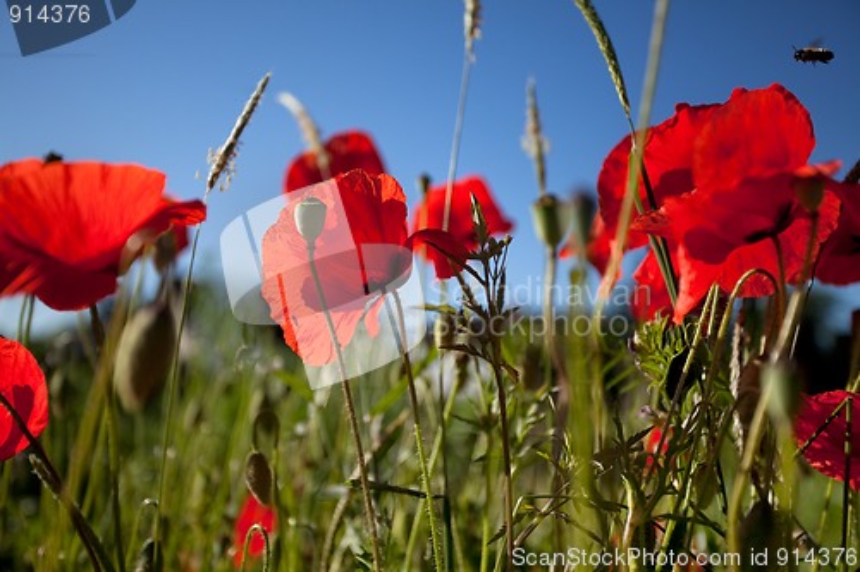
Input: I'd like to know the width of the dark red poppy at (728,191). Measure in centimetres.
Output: 7.0 centimetres
